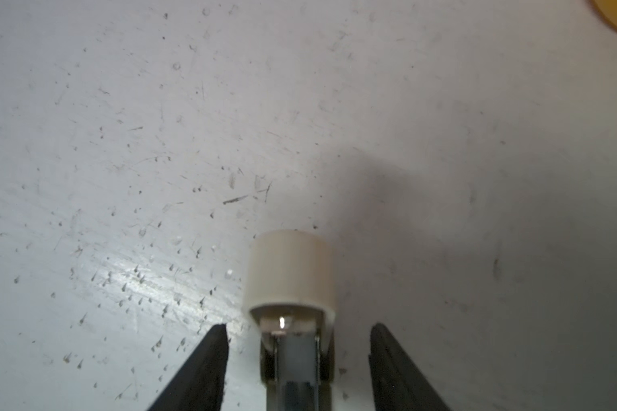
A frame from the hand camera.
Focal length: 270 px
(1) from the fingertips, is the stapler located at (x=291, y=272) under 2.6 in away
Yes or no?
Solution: yes
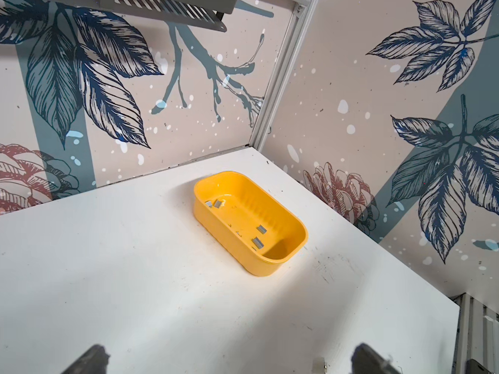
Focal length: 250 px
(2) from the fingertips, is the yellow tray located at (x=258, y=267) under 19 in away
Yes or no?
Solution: yes
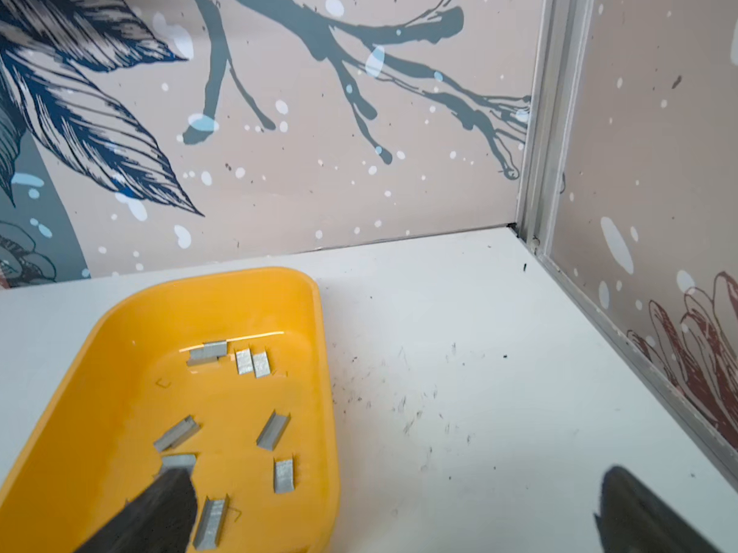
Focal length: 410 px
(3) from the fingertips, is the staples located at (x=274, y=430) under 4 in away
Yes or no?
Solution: no
